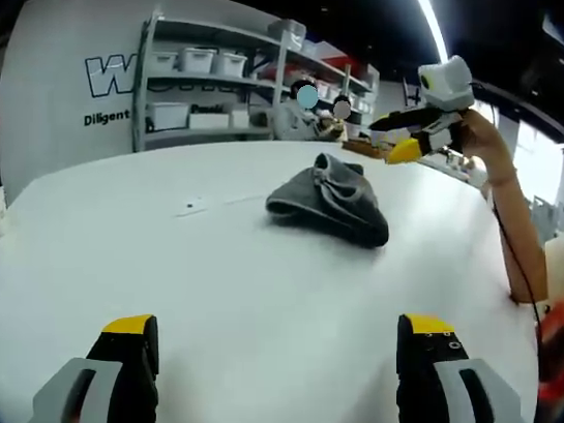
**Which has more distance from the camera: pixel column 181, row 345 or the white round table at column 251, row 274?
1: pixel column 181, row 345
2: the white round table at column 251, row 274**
2

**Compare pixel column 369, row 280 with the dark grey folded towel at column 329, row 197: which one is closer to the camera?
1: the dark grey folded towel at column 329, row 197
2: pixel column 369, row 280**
2

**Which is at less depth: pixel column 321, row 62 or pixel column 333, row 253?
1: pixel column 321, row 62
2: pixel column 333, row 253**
2

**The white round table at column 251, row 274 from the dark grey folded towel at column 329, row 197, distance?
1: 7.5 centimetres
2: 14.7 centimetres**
2

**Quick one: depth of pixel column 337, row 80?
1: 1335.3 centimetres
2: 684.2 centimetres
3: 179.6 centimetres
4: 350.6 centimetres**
4

